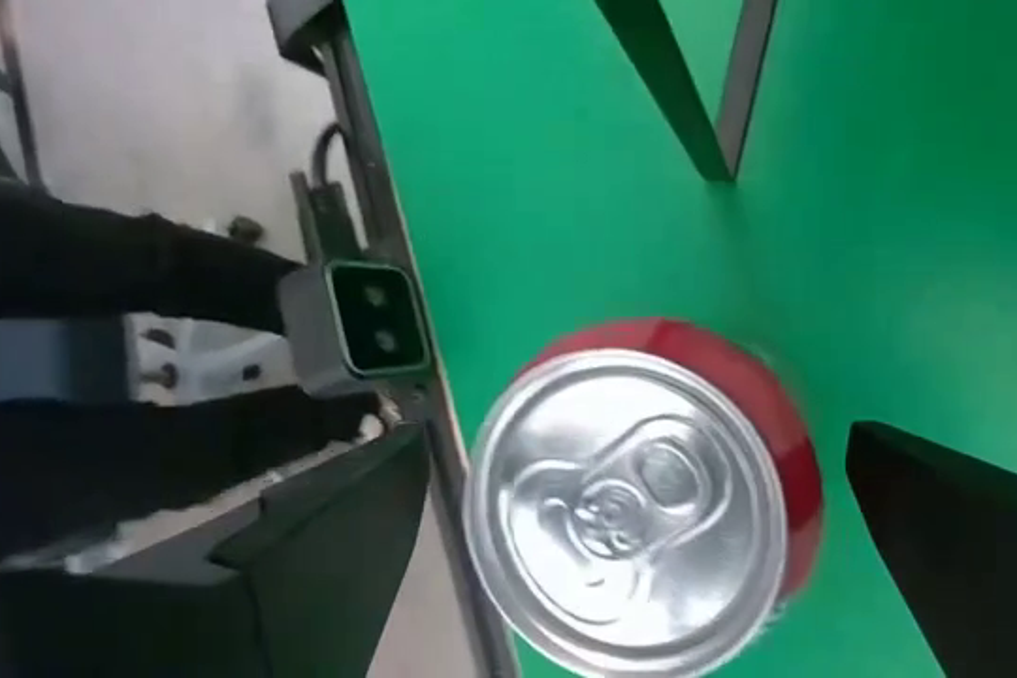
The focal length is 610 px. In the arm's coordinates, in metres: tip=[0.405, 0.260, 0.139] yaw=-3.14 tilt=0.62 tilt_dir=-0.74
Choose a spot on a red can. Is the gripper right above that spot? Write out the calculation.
Red can: pixel (629, 500)
Where the gripper would land: (635, 445)
Offset right in the image ≈ 0.004 m
Offset up in the image ≈ -0.007 m
Image right, in the arm's axes = (cos(yaw), sin(yaw)) = (cos(-3.14), sin(-3.14)) = (-1.000, -0.002)
Image up, in the arm's axes = (-sin(yaw), cos(yaw)) = (0.002, -1.000)
Move = offset right · image right + offset up · image up = 0.004 · (-1.000, -0.002) + (-0.007) · (0.002, -1.000) = (-0.004, 0.007) m
Target = tip + move = (0.405, 0.260) + (-0.004, 0.007) = (0.401, 0.267) m
Length of the move = √((-0.004)² + 0.007²) = 0.008 m
Lined up (within 0.02 m)? 0.008 < 0.02, so yes
